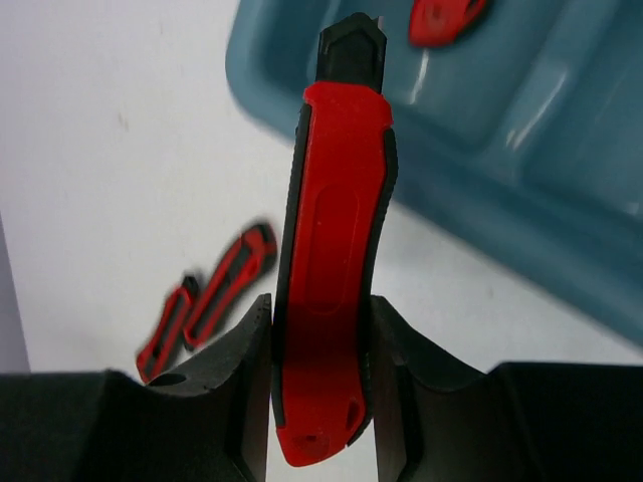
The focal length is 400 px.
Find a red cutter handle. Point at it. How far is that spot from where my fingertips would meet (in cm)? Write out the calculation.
Where the fingertips would meet: at (321, 305), depth ~ 14.9 cm
Red cutter handle: at (345, 165), depth ~ 11.9 cm
Forward = object depth - fingertip depth = 11.9 - 14.9 = -3.0 cm
Right of the fingertips ~ 0.8 cm
Down from the fingertips ~ -4.7 cm
Total distance = sqrt(forward**2 + right**2 + down**2) = sqrt((-3.0)**2 + 0.8**2 + (-4.7)**2) = 5.6 cm
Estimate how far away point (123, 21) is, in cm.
35.3
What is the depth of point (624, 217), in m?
0.194
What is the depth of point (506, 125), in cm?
17.0
